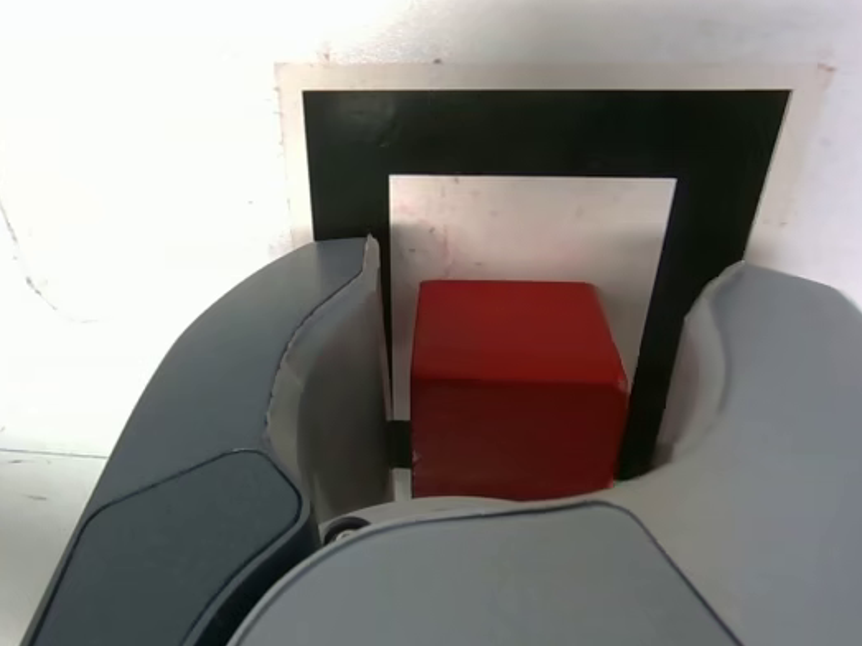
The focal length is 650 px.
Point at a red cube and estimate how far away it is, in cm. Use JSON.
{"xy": [520, 386], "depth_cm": 11.9}
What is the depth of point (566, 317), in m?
0.135
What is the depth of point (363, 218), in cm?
14.9
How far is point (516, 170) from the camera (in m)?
0.139
